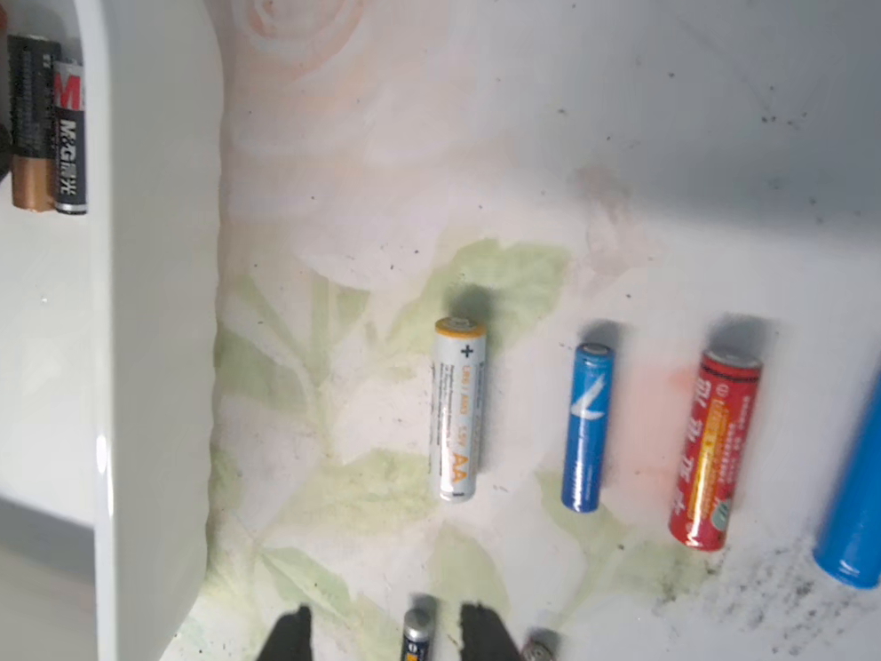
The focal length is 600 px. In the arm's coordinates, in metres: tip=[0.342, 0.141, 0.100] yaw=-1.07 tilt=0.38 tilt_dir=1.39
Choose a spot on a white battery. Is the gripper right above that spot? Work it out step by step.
White battery: at (461, 338)
Spot straight below the gripper: (453, 422)
Error right in the picture ≈ 0.001 m
Error up in the picture ≈ 0.023 m
Picture right, in the arm's axes = (cos(yaw), sin(yaw)) = (cos(-1.07), sin(-1.07)) = (0.480, -0.877)
Picture up, in the arm's axes = (-sin(yaw), cos(yaw)) = (0.877, 0.480)
Move = error right × picture right + error up × picture up = 0.001 × (0.480, -0.877) + 0.023 × (0.877, 0.480) = (0.021, 0.010) m
New position = tip + move = (0.342, 0.141) + (0.021, 0.010) = (0.363, 0.151) m
Length of the move = √(0.021² + 0.010²) = 0.023 m
Lined up (within 0.02 m)? 0.023 ≥ 0.02, so no
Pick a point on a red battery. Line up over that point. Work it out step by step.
Red battery: at (727, 383)
Spot straight below the gripper: (453, 422)
Error right in the picture ≈ 0.066 m
Error up in the picture ≈ 0.019 m
Picture right, in the arm's axes = (cos(yaw), sin(yaw)) = (cos(-1.07), sin(-1.07)) = (0.480, -0.877)
Picture up, in the arm's axes = (-sin(yaw), cos(yaw)) = (0.877, 0.480)
Move = error right × picture right + error up × picture up = 0.066 × (0.480, -0.877) + 0.019 × (0.877, 0.480) = (0.048, -0.049) m
New position = tip + move = (0.342, 0.141) + (0.048, -0.049) = (0.390, 0.092) m
Length of the move = √(0.048² + (-0.049)²) = 0.069 m
Lined up already (within 0.02 m)? 0.069 ≥ 0.02, so no
